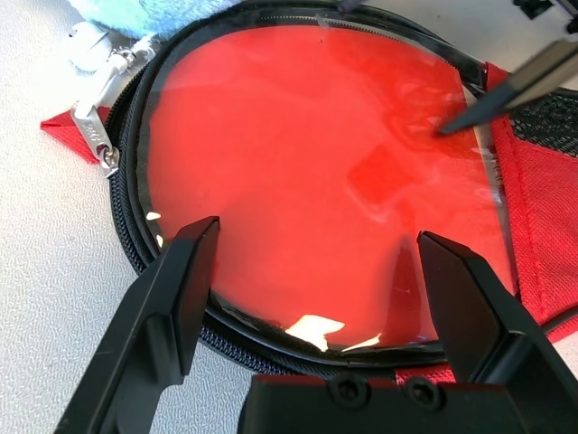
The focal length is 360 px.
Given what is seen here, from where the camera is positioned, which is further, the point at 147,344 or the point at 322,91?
the point at 322,91

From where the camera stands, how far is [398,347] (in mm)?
125

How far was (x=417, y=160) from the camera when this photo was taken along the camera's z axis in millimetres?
157

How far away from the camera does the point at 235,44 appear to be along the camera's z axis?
0.550 ft

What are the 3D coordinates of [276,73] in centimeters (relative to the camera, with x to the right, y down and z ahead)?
(-0.5, -6.7, 16.5)

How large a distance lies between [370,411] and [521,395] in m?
0.04

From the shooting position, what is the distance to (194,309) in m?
0.09

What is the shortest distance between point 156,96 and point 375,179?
101 millimetres

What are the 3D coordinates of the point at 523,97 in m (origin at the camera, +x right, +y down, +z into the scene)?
(0.107, -0.055, 0.160)

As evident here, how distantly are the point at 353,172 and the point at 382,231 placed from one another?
2.8cm

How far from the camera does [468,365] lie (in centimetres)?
8.8

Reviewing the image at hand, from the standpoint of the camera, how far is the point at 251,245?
0.437 ft

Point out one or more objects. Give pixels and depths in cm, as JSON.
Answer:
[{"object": "paddle", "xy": [316, 163], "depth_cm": 15.0}]

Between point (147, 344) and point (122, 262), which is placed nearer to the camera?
point (147, 344)

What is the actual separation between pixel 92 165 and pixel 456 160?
6.63 inches

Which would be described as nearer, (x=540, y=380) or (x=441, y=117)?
(x=540, y=380)

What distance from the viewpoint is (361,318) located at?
0.13 metres

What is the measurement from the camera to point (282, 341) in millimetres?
121
